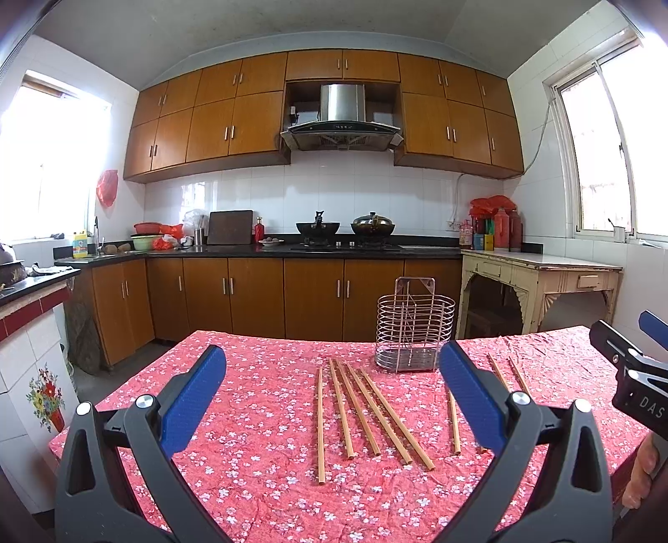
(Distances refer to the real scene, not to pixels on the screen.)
Question: How much distance lies between the spot at pixel (313,189) and the spot at pixel (358,162), point to point? Roughly is fine.
Answer: 0.5 m

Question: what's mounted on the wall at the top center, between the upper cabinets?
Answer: It's a range hood.

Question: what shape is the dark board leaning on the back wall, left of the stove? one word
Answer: Rectangular

Question: need distance the spot at pixel (299,93) to the spot at pixel (171,405)
Roughly is fine.
Answer: 2.3 m

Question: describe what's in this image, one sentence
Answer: A kitchen with brown wooden cabinets and a stove along the back wall, seen over a table with a red floral cloth holding several chopsticks and a wire basket, with blue-padded gripper jaws in the foreground.

Question: distance the red floral tablecloth located at (259,418) and the kitchen counter located at (292,249)
Roughly is fine.
Answer: 1.4 m

Question: Tell me the distance from the camera to the kitchen counter located at (292,249). Roughly is fine.
Answer: 1.7 m

